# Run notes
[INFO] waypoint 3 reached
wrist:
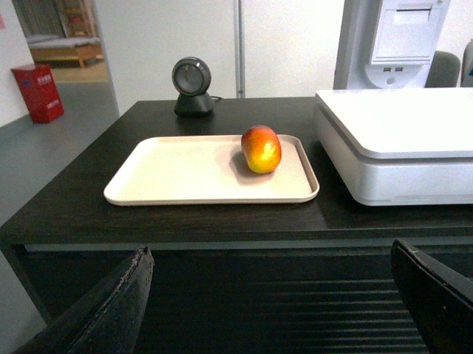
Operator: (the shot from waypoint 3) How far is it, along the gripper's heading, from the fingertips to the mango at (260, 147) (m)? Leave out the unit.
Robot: 0.333
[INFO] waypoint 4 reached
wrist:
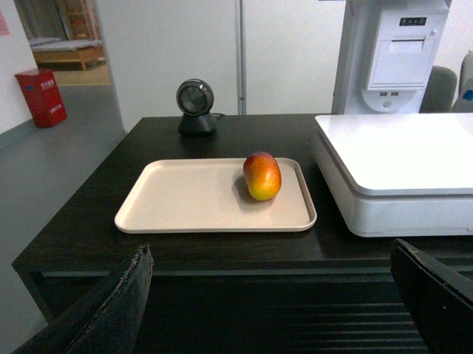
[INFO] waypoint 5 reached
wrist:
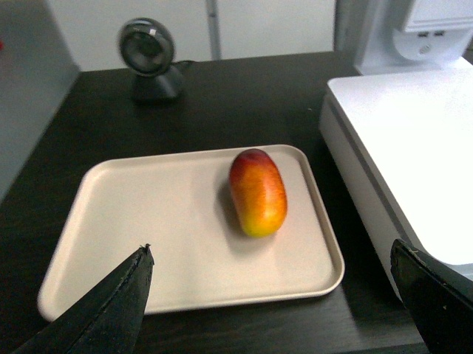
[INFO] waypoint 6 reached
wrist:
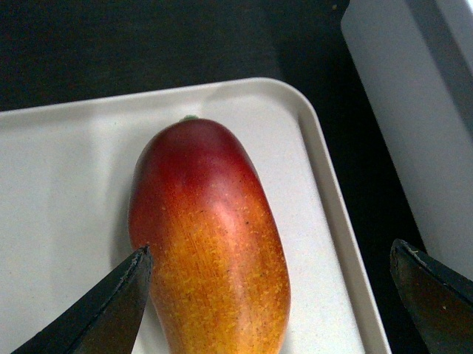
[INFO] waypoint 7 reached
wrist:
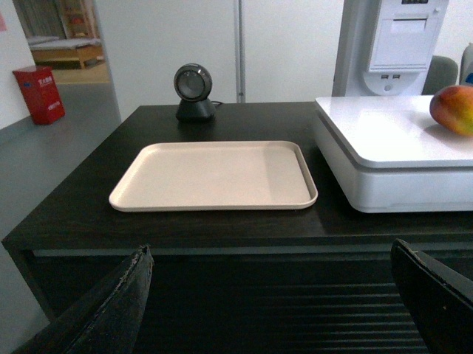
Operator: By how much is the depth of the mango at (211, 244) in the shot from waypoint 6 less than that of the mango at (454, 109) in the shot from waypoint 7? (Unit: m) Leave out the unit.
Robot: 0.280
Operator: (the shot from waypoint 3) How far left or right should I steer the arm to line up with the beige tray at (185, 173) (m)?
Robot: left: 0.099
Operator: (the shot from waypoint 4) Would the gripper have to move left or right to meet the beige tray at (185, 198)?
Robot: left
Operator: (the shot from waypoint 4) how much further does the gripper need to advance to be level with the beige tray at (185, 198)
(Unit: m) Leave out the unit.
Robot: 0.345
